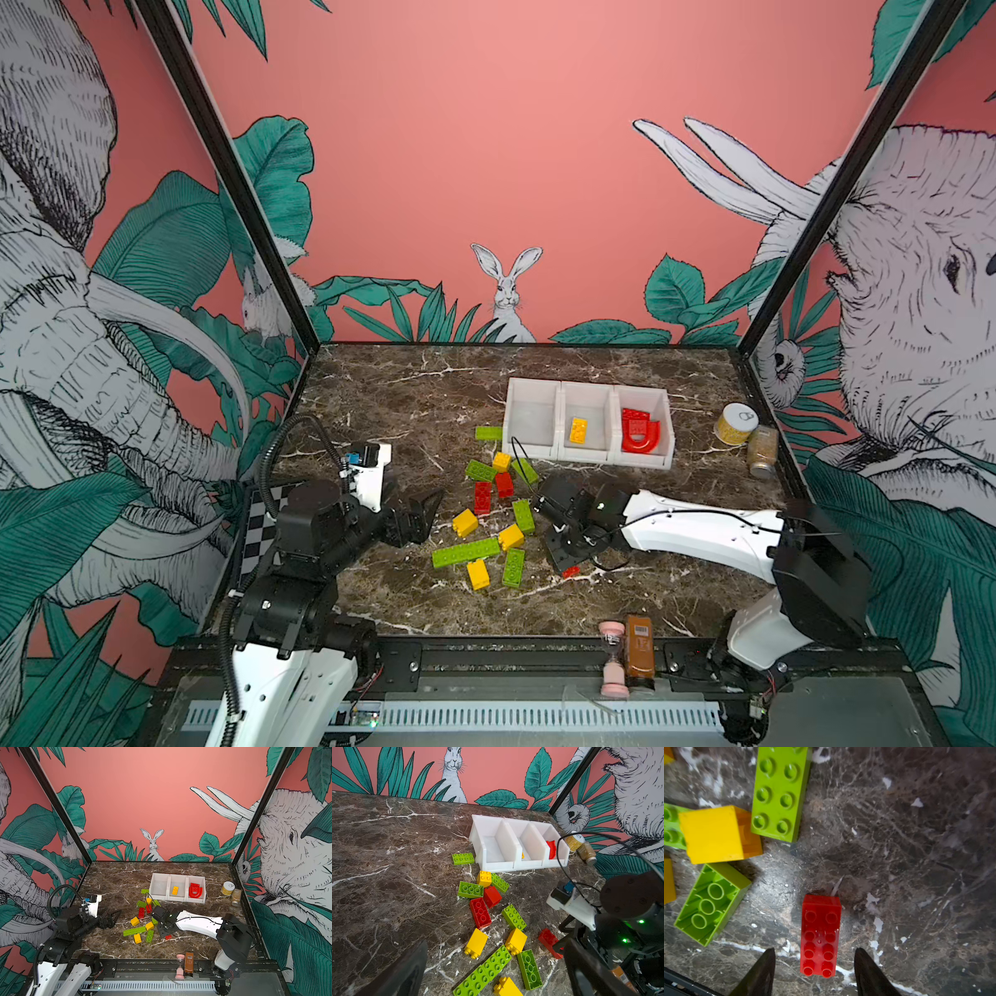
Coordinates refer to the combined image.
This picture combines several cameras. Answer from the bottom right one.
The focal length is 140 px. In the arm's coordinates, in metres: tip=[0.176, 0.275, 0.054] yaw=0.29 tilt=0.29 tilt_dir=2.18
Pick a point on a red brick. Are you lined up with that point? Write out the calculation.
Red brick: pixel (819, 937)
Going straight down, the gripper lands at: (814, 938)
Gap right in the picture ~ 0.004 m
Gap up in the picture ~ 0.001 m
Picture right, in the arm's axes = (cos(yaw), sin(yaw)) = (cos(0.29), sin(0.29)) = (0.958, 0.286)
Picture up, in the arm's axes = (-sin(yaw), cos(yaw)) = (-0.286, 0.958)
Move = gap right * picture right + gap up * picture up = 0.004 * (0.958, 0.286) + 0.001 * (-0.286, 0.958) = (0.004, 0.002) m
Goal = tip + move = (0.176, 0.275) + (0.004, 0.002) = (0.180, 0.277) m
Length of the move = sqrt(0.004**2 + 0.002**2) = 0.004 m
Lined up (within 0.02 m)? 0.004 < 0.02, so yes
